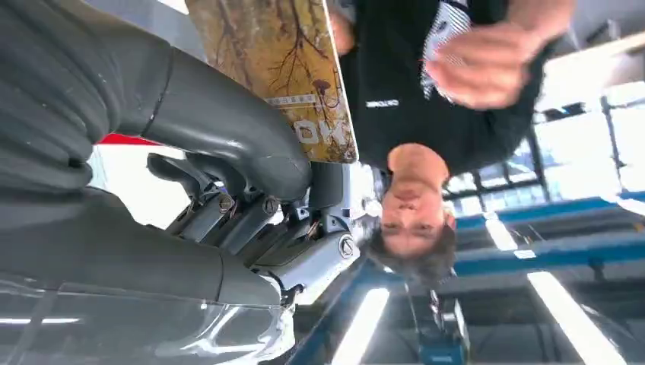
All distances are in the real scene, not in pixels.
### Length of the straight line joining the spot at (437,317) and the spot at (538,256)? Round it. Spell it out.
two hundred thirty-five centimetres

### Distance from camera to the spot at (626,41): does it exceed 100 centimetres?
yes

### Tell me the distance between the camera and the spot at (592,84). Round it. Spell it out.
two hundred twenty-six centimetres

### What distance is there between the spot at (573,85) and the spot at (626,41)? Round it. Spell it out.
thirty-six centimetres

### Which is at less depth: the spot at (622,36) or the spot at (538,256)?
the spot at (622,36)

